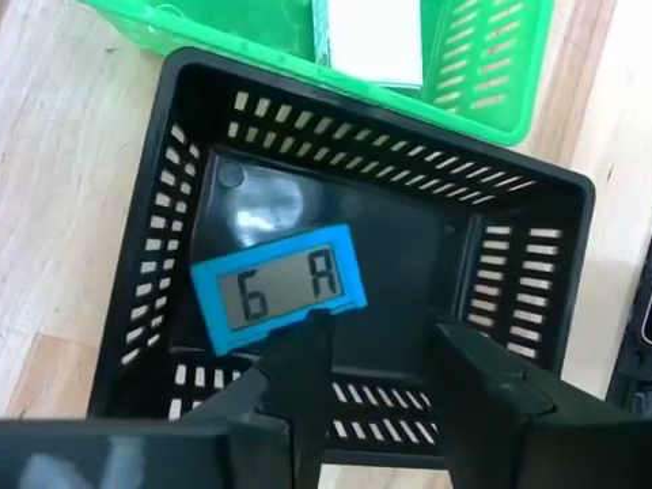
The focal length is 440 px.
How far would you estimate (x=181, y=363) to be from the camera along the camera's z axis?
0.164 meters

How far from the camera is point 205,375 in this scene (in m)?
0.162

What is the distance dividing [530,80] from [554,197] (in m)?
0.049

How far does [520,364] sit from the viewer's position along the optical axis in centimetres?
7.3

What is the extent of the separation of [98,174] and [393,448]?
14.6cm

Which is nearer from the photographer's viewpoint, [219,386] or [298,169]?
[219,386]

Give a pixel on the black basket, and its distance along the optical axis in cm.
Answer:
(507, 272), 18.7 cm

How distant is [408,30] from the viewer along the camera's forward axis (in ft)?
0.539

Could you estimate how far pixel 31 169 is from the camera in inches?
6.28

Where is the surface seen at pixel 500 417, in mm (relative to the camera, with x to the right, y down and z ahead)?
(26, 26, 65)

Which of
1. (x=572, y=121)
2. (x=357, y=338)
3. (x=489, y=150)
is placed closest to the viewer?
(x=489, y=150)

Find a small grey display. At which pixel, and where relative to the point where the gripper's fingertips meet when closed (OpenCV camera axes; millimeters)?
(279, 288), offset (-31, -3, 61)

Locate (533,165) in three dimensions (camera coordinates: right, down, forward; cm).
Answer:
(7.3, -2.8, 15.3)

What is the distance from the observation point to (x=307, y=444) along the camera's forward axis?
0.069 metres

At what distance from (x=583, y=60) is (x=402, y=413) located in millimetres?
200

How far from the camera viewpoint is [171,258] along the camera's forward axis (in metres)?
0.155

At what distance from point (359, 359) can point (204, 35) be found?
139 mm

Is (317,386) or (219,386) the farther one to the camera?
(219,386)

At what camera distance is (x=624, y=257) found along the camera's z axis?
23.6 cm
